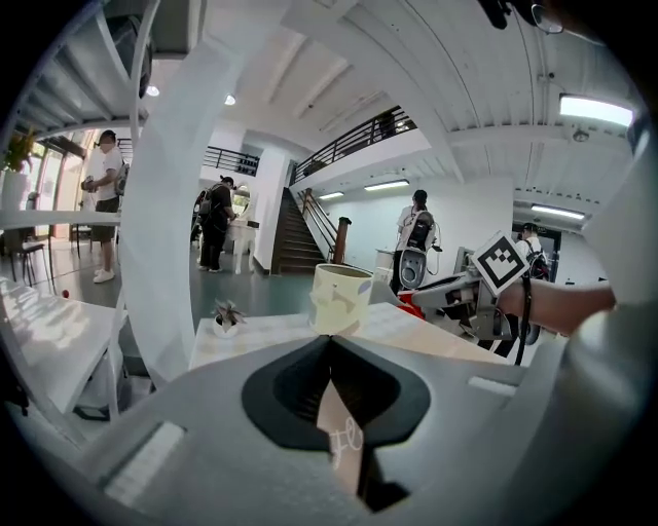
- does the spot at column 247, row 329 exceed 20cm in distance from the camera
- yes
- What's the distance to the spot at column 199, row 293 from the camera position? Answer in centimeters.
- about 141.8cm
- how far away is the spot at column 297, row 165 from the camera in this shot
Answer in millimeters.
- about 5584mm
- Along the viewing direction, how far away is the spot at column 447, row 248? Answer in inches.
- about 98.6in
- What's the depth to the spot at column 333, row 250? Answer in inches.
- about 140.5in
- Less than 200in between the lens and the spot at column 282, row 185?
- yes
